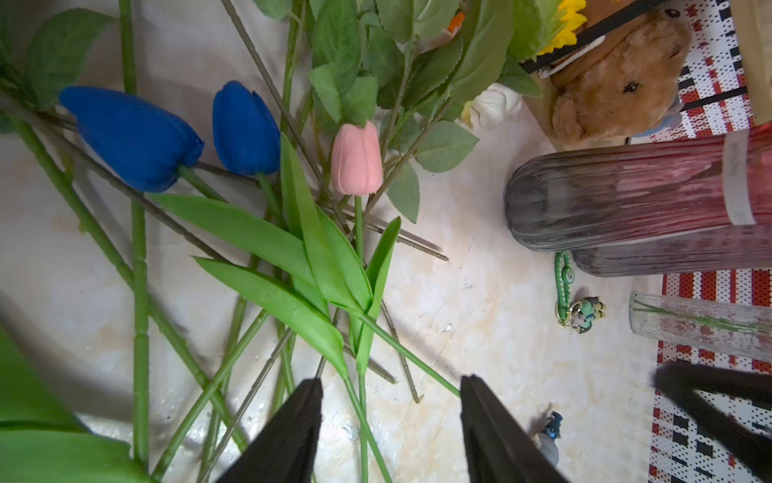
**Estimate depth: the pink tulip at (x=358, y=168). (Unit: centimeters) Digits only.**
16.7

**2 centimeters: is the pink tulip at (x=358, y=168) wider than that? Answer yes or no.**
yes

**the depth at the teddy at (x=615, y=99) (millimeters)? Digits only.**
301

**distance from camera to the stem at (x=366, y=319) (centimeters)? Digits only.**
18.0

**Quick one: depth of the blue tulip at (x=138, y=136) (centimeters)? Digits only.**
11.3

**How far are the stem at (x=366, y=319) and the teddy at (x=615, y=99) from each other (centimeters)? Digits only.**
35.1

